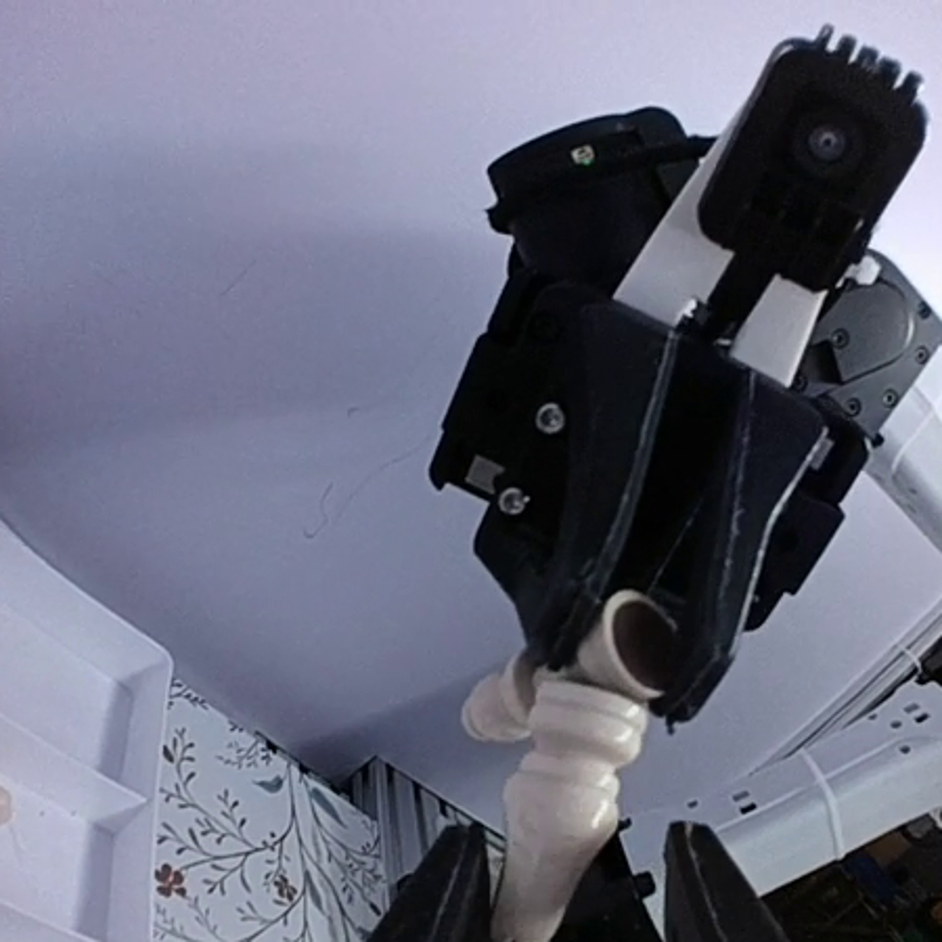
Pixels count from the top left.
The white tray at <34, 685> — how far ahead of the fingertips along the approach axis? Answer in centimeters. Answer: 14
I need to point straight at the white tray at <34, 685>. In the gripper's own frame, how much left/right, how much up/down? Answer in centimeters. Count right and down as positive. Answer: (-26, 11)
